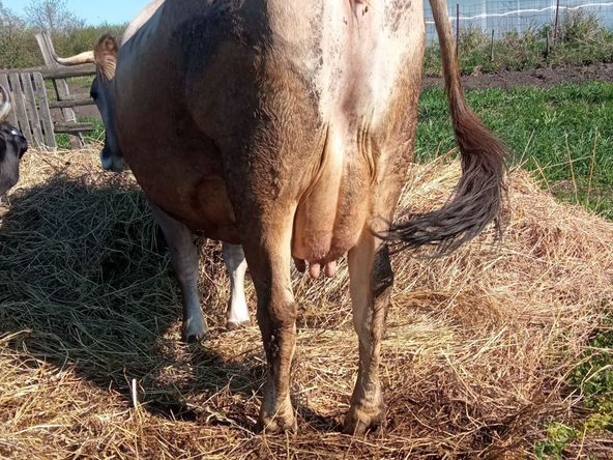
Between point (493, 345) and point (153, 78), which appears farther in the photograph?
point (493, 345)

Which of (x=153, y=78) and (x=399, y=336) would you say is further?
(x=399, y=336)

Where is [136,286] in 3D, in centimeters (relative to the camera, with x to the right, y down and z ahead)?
(-128, 42, 513)

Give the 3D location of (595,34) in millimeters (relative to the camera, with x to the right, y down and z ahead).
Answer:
(9335, -6294, 21785)

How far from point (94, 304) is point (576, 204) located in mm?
4265

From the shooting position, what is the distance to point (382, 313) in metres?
3.28

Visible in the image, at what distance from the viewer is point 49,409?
362cm

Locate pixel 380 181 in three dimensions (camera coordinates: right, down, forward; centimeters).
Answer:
(32, -21, 297)

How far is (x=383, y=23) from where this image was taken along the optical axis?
2.68 meters

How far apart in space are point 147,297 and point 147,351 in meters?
0.77

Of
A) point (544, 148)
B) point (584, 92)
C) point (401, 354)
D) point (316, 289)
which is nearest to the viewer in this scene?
point (401, 354)

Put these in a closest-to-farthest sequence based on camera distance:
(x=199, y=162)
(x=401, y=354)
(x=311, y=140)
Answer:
(x=311, y=140) → (x=199, y=162) → (x=401, y=354)

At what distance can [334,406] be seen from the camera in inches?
143

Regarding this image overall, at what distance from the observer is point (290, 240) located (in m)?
3.00

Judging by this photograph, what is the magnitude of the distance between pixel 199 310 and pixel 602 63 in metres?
17.6

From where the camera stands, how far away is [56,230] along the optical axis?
5721 mm

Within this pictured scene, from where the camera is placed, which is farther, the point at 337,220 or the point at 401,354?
the point at 401,354

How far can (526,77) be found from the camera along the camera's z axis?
17.7m

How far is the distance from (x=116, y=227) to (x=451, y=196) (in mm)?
3305

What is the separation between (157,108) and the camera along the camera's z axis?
341 centimetres

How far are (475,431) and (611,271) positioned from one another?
2.42 meters

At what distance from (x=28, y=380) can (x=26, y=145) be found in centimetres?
265

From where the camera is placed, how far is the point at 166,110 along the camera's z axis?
3.33m
